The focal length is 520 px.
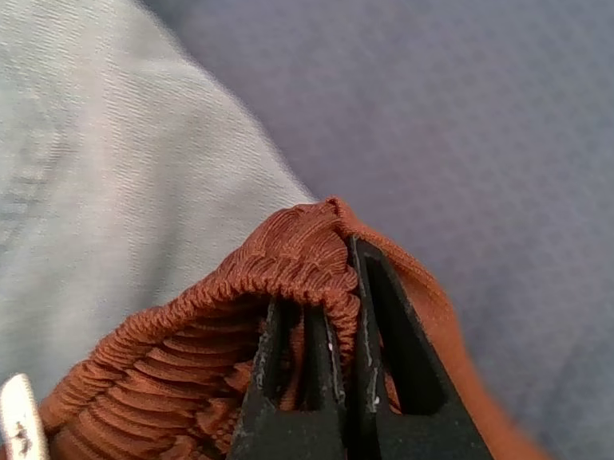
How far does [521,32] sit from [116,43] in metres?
0.16

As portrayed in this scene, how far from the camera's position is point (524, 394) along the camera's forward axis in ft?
0.63

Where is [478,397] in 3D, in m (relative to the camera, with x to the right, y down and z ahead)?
(0.057, 0.056, 0.170)

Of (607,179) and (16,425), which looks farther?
(607,179)

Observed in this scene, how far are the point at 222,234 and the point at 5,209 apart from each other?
8.7 cm

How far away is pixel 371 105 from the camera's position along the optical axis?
0.20 meters

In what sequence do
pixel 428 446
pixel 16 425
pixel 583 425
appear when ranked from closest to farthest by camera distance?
pixel 428 446
pixel 16 425
pixel 583 425

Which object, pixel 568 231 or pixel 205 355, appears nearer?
pixel 205 355

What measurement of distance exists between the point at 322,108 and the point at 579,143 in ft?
0.32

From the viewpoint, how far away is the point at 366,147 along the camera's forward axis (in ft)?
0.66

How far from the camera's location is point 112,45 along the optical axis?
20.2 centimetres

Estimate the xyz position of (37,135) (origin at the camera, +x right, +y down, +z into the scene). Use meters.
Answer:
(-0.108, -0.038, 0.203)

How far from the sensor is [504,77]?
20.0 centimetres

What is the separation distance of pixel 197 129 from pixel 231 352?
0.10 meters

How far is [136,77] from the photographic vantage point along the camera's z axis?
0.654 feet

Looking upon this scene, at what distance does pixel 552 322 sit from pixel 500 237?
0.04 metres

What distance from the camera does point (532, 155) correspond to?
7.77 inches

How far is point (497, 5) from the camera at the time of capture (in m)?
0.20

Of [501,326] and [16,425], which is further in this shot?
[501,326]

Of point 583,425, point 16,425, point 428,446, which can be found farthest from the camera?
point 583,425

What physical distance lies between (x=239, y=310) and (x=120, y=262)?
0.09 metres

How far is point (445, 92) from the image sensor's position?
0.20 meters

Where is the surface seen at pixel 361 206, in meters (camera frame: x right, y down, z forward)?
(0.021, -0.009, 0.200)
